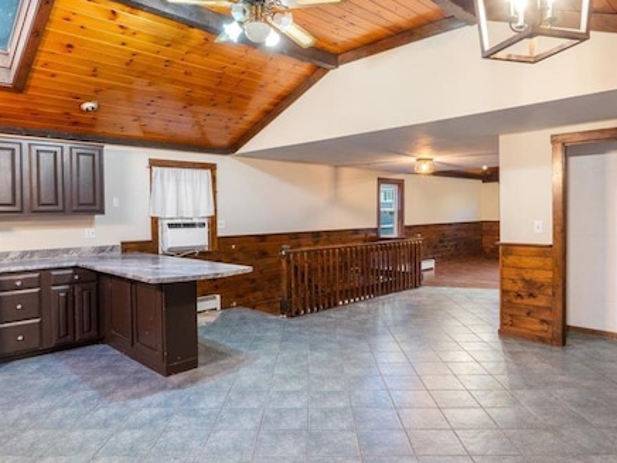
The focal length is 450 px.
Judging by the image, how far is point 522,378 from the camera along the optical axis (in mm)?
3586

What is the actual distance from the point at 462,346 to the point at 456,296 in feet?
7.99

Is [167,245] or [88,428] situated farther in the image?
[167,245]

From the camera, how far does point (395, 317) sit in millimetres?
5565

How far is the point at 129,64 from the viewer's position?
4.17m

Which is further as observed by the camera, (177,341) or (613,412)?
(177,341)

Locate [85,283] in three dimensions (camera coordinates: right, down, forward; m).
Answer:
(-2.27, 0.53, 4.56)

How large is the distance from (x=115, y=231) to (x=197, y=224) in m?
1.07

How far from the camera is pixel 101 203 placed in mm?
4941

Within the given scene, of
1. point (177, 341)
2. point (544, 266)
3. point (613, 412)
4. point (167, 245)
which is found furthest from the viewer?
point (167, 245)

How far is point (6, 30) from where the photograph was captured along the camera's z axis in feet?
12.6

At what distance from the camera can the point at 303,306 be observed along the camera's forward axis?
19.1ft

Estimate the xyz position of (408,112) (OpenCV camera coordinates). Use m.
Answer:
(0.98, -1.17, 4.36)

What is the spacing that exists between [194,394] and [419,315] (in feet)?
10.6

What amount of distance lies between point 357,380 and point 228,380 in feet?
3.42

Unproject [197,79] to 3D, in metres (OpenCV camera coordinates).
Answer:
(-1.18, -1.61, 4.69)

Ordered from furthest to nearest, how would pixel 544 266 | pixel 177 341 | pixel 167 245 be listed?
1. pixel 167 245
2. pixel 544 266
3. pixel 177 341

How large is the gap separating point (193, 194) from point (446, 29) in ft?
12.3

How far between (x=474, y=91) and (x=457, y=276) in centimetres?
550

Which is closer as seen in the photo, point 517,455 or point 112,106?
point 517,455

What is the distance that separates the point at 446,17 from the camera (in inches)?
155

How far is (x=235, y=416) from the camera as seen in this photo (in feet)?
9.86

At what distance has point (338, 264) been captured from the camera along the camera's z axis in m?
6.34
